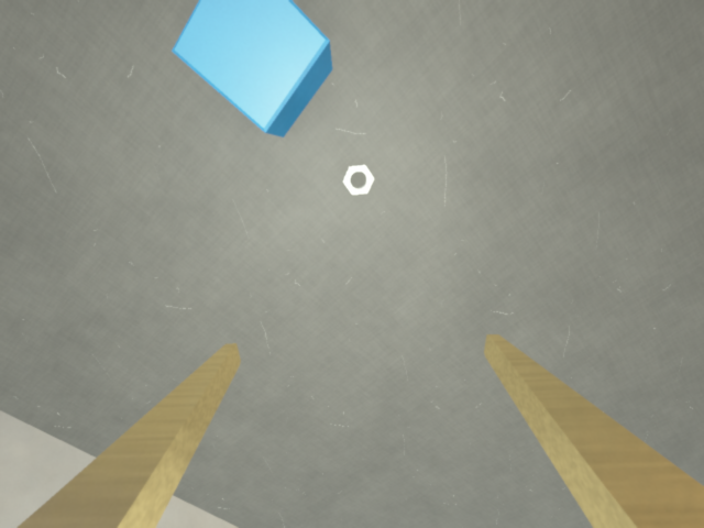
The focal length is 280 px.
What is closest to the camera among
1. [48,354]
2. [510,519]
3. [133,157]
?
[133,157]

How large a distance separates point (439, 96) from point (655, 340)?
0.27 m

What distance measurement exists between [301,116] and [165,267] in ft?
0.45

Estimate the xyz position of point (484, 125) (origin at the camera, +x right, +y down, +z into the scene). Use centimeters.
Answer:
(8.0, -8.3, 16.8)

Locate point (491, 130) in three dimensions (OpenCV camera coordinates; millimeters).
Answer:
(85, -81, 169)

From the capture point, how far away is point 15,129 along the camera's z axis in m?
0.16

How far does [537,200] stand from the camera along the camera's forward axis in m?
0.19

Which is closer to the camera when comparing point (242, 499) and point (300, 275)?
point (300, 275)

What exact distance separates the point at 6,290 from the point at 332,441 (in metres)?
0.28

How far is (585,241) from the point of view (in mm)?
198

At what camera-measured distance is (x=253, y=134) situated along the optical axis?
0.542ft

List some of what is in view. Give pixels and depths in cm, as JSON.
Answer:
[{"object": "nut", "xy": [365, 186], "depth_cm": 17.0}, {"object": "block", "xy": [257, 57], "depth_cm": 11.4}]

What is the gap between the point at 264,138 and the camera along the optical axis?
166 mm

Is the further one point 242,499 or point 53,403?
point 242,499

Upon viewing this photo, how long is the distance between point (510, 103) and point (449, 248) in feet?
0.30

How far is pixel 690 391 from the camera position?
0.26 metres

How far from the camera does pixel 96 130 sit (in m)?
0.16

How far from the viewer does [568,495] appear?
312mm
